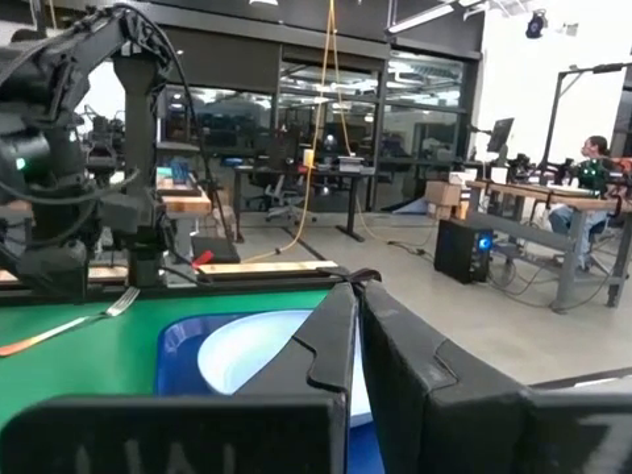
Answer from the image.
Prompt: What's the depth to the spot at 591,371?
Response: about 2.23m

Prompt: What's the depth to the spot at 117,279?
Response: about 0.74m

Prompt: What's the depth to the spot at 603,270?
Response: about 3.38m

